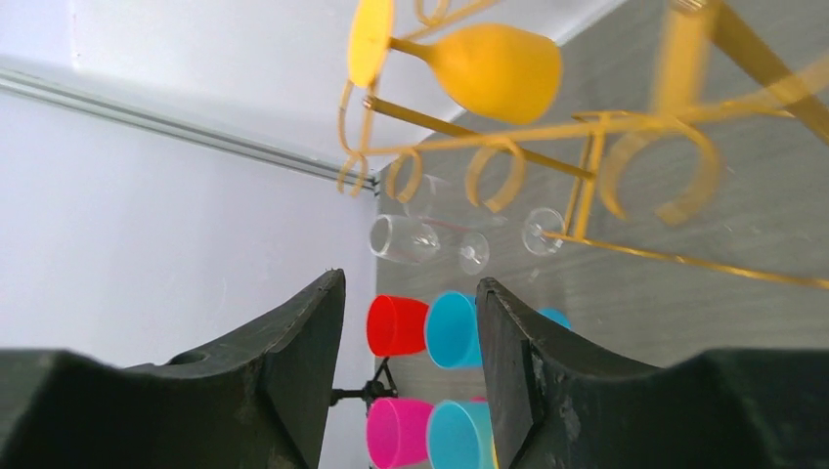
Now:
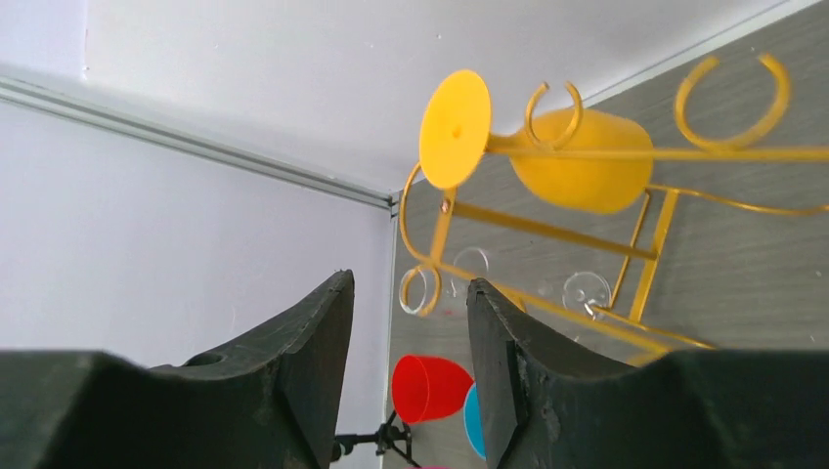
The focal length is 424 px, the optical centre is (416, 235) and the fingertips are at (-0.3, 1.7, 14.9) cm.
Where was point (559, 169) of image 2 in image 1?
[474, 74]
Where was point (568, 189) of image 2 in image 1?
[484, 94]
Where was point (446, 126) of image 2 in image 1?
[365, 35]
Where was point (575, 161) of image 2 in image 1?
[485, 62]
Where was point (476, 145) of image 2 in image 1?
[384, 44]
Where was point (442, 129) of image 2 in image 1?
[363, 38]
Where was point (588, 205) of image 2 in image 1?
[506, 110]
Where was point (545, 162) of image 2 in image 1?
[459, 66]
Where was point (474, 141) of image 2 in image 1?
[383, 42]
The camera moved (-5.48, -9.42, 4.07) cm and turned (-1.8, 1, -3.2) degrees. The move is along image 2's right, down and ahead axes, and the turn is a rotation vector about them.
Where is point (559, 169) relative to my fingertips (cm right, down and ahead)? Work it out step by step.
Match in image 1: (474, 74)
Lens distortion: small
With the camera's turn undone = (474, 74) rotated by (1.8, -1, 3.2) degrees = (477, 62)
Shift in y = 62 - 169 = -107 px
Pixels from centre = 62 - 235 = -173 px
Depth = (focal length * move down - pixels from centre * move ahead) / shift = (424 * (-9.42) - (-173) * 4.07) / (-107) = (-3994.08 - (-704.11)) / (-107) = -3289.97 / (-107) = 30.7 cm
Right of the camera = (x - centre x) * depth / focal length = (559 - 416) * 30.7 / 424 = 10.4 cm
Down from the camera = (y - centre y) * depth / focal length = (169 - 235) * 30.7 / 424 = -4.8 cm
Offset = (right, down, depth) - fingertips = (10.4, -4.8, 30.7) - (-0.3, 1.7, 14.9) = (10.7, -6.5, 15.8) cm
Between the fingers? no
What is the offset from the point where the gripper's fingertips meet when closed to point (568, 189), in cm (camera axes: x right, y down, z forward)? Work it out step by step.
Match in image 1: (484, 94)
Lens distortion: small
With the camera's turn undone = (484, 94) rotated by (1.8, -1, 3.2) degrees = (485, 83)
Shift in y = 83 - 189 = -106 px
Pixels from centre = 83 - 235 = -152 px
Depth = (focal length * move down - pixels from centre * move ahead) / shift = (424 * (-9.42) - (-152) * 4.07) / (-106) = (-3994.08 - (-618.64)) / (-106) = -3375.44 / (-106) = 31.8 cm
Right of the camera = (x - centre x) * depth / focal length = (568 - 416) * 31.8 / 424 = 11.4 cm
Down from the camera = (y - centre y) * depth / focal length = (189 - 235) * 31.8 / 424 = -3.4 cm
Offset = (right, down, depth) - fingertips = (11.4, -3.4, 31.8) - (-0.3, 1.7, 14.9) = (11.7, -5.1, 16.9) cm
Between the fingers? no
